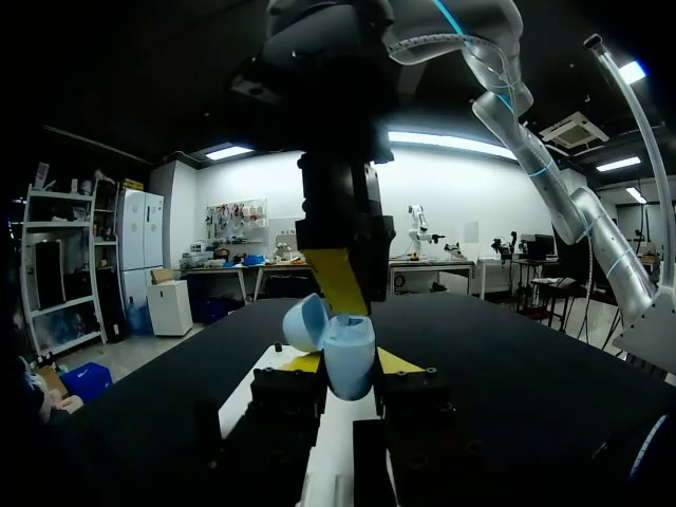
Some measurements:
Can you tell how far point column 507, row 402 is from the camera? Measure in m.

0.15 m

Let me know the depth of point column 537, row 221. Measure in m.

3.05 m

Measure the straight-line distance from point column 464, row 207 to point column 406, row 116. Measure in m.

1.62 m

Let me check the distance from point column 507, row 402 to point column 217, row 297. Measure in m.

3.45 m

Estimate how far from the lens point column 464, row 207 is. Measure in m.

3.06 m

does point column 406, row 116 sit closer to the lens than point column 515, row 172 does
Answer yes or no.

Yes

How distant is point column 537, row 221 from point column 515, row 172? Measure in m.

0.99 m

